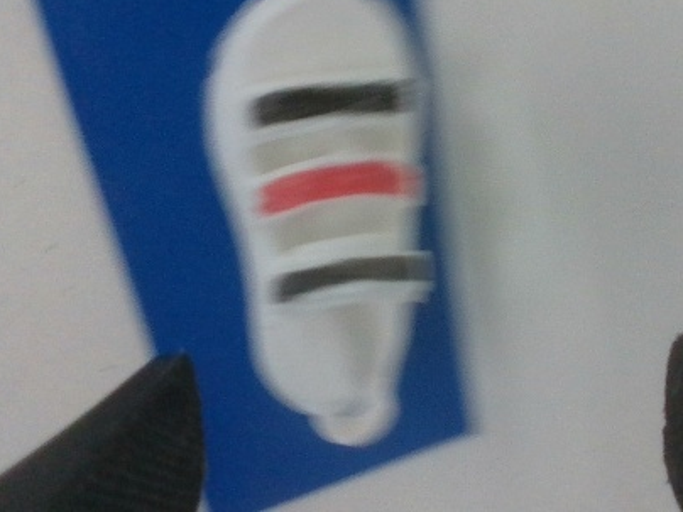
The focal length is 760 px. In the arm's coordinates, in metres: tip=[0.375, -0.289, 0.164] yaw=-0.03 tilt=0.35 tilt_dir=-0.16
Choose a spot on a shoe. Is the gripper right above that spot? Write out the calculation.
Shoe: at (325, 193)
Where the gripper would land: (312, 202)
Offset right in the image ≈ 0.004 m
Offset up in the image ≈ 0.002 m
Image right, in the arm's axes = (cos(yaw), sin(yaw)) = (cos(-0.03), sin(-0.03)) = (1.000, -0.030)
Image up, in the arm's axes = (-sin(yaw), cos(yaw)) = (0.030, 1.000)
Move = offset right × image right + offset up × image up = 0.004 × (1.000, -0.030) + 0.002 × (0.030, 1.000) = (0.004, 0.002) m
New position = tip + move = (0.375, -0.289) + (0.004, 0.002) = (0.379, -0.287) m
Distance to move = √(0.004² + 0.002²) = 0.004 m
Lined up (within 0.02 m)? 0.004 < 0.02, so yes
